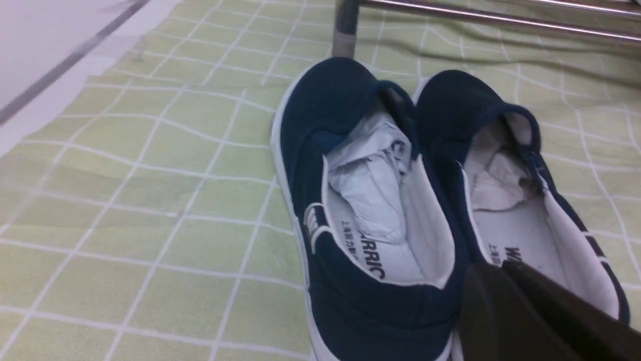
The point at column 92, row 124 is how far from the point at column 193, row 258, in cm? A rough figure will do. roughly 16 cm
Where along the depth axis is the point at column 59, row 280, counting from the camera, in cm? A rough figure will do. Depth: 25 cm.
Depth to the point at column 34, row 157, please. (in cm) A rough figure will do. It's 32 cm away.
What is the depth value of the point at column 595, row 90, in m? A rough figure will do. About 0.45 m from the camera.
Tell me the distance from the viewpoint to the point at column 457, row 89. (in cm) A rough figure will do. I'd estimate 30 cm.
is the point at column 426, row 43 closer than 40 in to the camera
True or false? True
